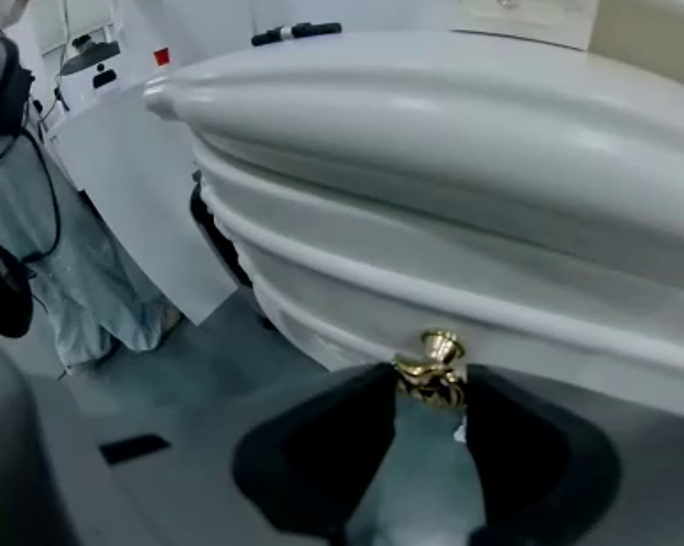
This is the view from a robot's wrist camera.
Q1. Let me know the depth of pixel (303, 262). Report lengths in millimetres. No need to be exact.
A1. 106 millimeters

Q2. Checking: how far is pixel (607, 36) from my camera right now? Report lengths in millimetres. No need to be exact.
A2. 122 millimeters

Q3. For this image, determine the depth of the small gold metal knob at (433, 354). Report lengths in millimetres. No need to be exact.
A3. 101 millimeters

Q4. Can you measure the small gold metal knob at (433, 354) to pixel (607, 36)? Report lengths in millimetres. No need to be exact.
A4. 377 millimeters

